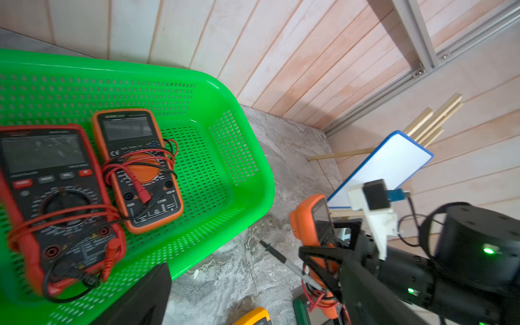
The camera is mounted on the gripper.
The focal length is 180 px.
Prompt: After swapping the positions of the orange multimeter at pixel (x=137, y=168) and the red multimeter at pixel (x=56, y=197) in an editor, which side of the orange multimeter at pixel (x=137, y=168) is the red multimeter at pixel (x=56, y=197) on, left or right?
Response: Right

Prompt: Sweeping the gripper from the image's left edge toward its right edge, which object does it meet first, the orange multimeter at pixel (x=137, y=168) or the red multimeter at pixel (x=56, y=197)?
Response: The red multimeter

